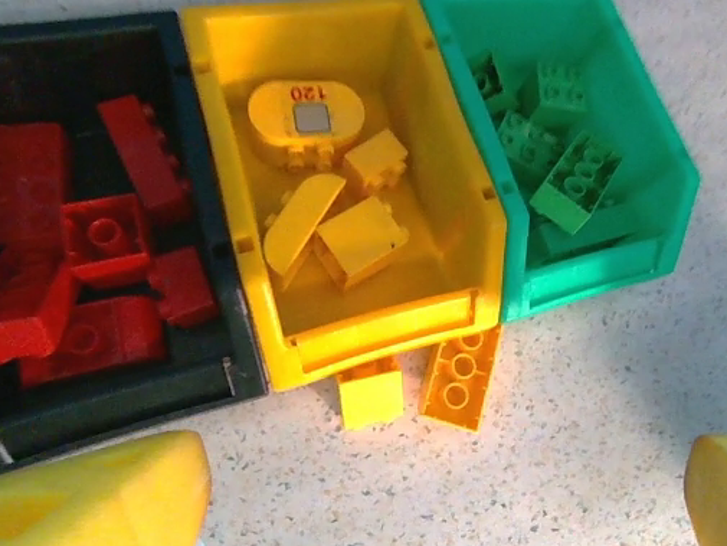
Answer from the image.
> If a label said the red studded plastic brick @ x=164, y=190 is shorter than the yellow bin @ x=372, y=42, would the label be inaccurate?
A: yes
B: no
B: no
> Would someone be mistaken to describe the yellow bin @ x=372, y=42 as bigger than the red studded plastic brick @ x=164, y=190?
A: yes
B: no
B: no
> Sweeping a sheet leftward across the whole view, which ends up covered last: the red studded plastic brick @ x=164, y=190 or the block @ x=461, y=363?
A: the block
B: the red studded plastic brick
B: the red studded plastic brick
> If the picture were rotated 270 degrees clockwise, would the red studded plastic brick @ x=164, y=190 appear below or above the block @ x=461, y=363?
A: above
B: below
B: below
